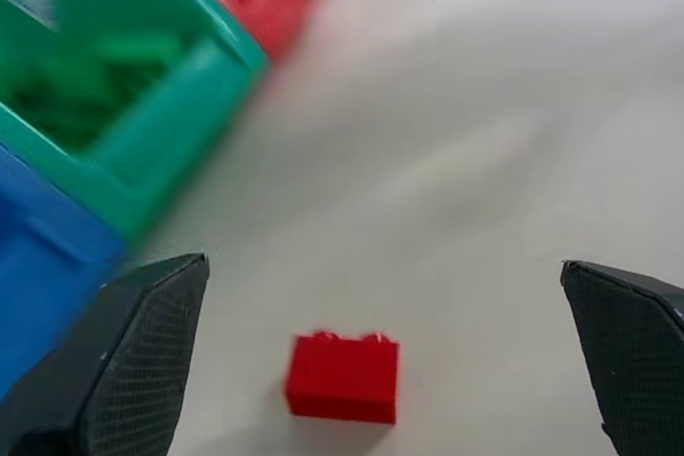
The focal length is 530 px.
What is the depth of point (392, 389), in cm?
14.6
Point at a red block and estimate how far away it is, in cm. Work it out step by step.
Location: (342, 377)
Opposite edges: (288, 374), (396, 379)
Span in the image = sqrt((396 - 288)**2 + (379 - 374)**2) = 108 px
Actual span ~ 3.1 cm
Depth = focal length * actual span / span in the image = 530 * 3.1 / 108 = 15.2 cm
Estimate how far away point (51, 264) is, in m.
0.16
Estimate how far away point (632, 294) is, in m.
0.08
